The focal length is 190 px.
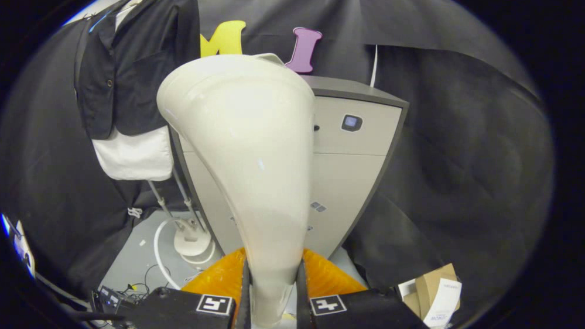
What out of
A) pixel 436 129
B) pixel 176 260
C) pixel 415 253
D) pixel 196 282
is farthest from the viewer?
pixel 176 260

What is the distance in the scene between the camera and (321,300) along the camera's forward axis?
6.3 cm

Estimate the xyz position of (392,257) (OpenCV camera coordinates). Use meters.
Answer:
(0.579, 0.581, 0.856)

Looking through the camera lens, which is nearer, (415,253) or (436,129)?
(436,129)

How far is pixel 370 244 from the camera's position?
1.023 metres

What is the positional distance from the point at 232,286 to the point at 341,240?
77.7cm

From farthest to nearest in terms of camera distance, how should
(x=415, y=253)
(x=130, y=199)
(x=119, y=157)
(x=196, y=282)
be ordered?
(x=130, y=199), (x=415, y=253), (x=119, y=157), (x=196, y=282)

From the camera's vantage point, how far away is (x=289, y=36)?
71.2 centimetres

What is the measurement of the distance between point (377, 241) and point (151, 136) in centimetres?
122.0

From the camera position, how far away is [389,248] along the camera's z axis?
0.891m

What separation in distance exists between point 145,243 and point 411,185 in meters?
1.742

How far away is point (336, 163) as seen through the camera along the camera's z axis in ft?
1.498

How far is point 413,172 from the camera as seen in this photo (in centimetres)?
75.2

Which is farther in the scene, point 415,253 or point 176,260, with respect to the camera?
point 176,260

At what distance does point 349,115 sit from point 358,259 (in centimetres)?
113.1

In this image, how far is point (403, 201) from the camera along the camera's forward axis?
816mm

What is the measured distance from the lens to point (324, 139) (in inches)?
16.12

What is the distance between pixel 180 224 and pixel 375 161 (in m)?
1.035

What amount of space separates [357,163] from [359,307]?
43.7 cm

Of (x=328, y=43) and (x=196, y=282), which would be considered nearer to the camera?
(x=196, y=282)

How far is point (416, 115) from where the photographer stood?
2.194 ft

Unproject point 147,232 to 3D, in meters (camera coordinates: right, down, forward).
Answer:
(-1.117, 0.587, 1.086)

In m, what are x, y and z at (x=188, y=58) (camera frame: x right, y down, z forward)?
(-0.270, -0.340, 0.385)
